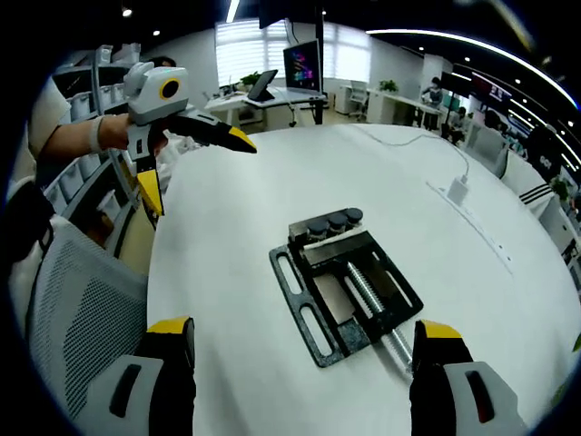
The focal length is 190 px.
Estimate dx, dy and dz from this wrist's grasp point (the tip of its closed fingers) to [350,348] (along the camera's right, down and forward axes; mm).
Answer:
(40, 39, 15)

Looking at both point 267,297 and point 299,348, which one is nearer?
point 299,348

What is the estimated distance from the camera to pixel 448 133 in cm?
264.1

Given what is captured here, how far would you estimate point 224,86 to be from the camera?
2979mm

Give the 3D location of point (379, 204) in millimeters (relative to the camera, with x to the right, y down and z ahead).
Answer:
(140, -47, 312)

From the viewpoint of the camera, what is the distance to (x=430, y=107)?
2.580 metres

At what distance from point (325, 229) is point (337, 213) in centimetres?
2.3

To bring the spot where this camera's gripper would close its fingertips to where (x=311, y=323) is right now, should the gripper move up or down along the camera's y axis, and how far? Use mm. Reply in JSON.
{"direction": "down", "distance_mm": 31}

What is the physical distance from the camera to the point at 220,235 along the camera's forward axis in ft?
0.862

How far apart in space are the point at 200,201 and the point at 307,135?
0.397 metres

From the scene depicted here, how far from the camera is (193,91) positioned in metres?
2.739

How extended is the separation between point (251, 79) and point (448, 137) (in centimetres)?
389.9

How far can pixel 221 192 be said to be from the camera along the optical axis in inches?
13.36

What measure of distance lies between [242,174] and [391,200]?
0.987ft

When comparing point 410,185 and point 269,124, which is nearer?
point 410,185

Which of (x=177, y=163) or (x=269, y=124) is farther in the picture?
(x=269, y=124)

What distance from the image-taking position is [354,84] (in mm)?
3285

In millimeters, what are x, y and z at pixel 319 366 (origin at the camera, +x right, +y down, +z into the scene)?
(18, 125, 147)

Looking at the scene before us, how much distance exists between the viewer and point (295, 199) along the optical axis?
0.319 m

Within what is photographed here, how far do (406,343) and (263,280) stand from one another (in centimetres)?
16.4

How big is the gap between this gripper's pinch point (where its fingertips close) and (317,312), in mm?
61

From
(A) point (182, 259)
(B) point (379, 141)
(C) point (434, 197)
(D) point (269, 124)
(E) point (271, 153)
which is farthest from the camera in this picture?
(D) point (269, 124)

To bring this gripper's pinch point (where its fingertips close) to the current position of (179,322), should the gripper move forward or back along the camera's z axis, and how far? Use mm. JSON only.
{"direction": "back", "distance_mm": 49}

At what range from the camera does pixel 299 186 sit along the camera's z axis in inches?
13.58

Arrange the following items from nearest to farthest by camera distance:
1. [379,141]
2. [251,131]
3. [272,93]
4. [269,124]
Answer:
[379,141]
[272,93]
[269,124]
[251,131]

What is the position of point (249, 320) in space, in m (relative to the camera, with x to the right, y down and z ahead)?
(-0.052, 0.092, 0.181)

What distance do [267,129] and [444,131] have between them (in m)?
3.429
